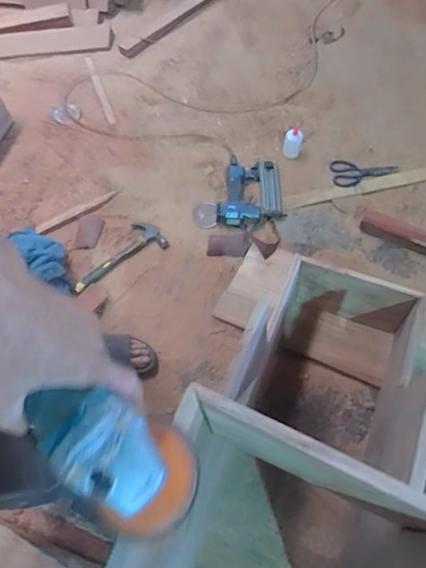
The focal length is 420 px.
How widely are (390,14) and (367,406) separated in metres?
1.704

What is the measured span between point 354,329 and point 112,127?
112.6 cm

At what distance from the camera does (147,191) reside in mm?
1407

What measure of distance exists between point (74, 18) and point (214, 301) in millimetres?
1441

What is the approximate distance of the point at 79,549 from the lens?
917mm

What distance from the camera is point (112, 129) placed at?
61.68 inches

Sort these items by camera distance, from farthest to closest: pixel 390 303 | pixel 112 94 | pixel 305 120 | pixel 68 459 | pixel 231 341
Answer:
pixel 112 94
pixel 305 120
pixel 231 341
pixel 390 303
pixel 68 459

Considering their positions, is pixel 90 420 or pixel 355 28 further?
pixel 355 28

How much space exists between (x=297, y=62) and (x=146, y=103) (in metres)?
0.603

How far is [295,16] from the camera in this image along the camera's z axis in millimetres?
1773

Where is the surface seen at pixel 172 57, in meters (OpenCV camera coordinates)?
(-0.164, -0.926, 1.726)

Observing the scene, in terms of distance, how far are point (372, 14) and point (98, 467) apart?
2.132 m

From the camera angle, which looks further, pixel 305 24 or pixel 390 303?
pixel 305 24

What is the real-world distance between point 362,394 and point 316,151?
0.826m

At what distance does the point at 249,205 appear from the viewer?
1328 mm

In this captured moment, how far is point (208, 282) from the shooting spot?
1233 mm

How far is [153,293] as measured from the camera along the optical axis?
4.017 ft

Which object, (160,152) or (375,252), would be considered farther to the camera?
(160,152)

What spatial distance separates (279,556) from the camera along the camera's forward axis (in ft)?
2.818

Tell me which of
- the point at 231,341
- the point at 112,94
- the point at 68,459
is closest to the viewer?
the point at 68,459

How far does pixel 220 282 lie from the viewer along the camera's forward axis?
1.225 m

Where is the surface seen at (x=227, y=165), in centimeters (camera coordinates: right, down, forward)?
(5.0, -40.4, 143.5)

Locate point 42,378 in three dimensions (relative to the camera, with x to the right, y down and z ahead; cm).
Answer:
(-13.1, 7.2, 32.4)
